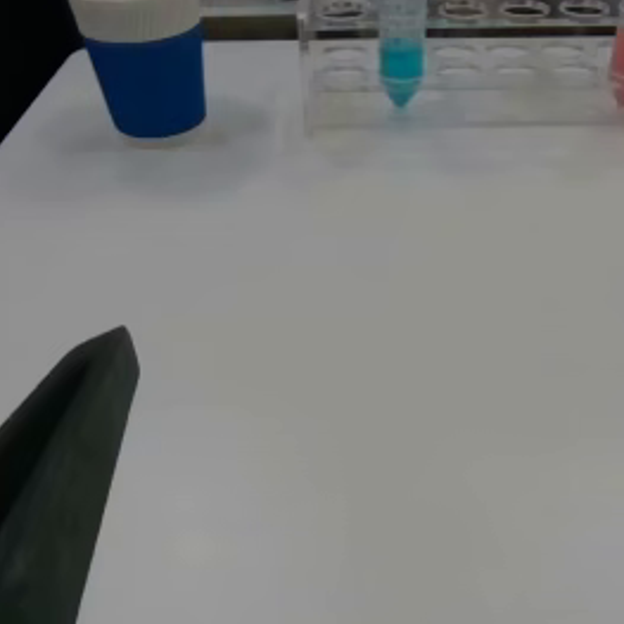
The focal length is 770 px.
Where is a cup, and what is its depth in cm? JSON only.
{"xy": [160, 69], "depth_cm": 44.4}
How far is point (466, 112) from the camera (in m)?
0.506
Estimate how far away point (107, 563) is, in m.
0.263
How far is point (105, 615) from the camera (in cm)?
24.9
